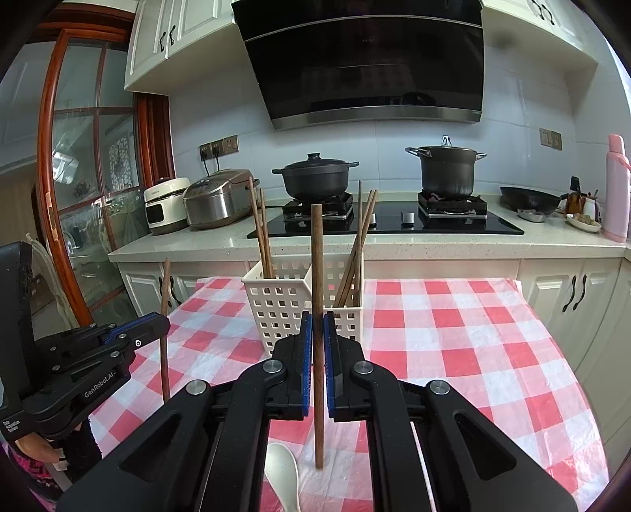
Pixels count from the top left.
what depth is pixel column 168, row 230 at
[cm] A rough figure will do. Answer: Roughly 96 cm.
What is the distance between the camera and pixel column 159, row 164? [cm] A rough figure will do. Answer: Roughly 118 cm.
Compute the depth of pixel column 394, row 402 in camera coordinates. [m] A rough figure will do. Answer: Roughly 0.06 m.
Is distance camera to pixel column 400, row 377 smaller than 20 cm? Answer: No.
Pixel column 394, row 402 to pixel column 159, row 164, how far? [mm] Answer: Roughly 1615 mm.
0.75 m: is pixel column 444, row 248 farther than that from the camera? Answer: No.
